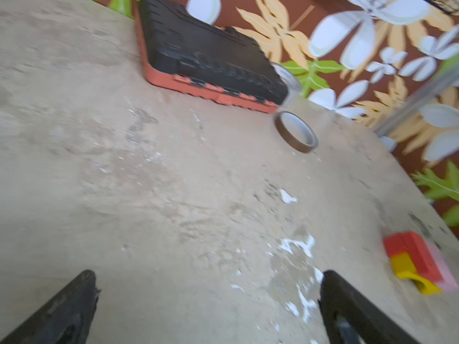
[request] To move the pink block located at (447,284) farther from the frame's centre, would a right or left pan of the camera help?
[reply] left
[request] Assuming x increases rightward, does the yellow block located at (404,268) have a smaller x-coordinate than the image's centre pixel?
[reply] no
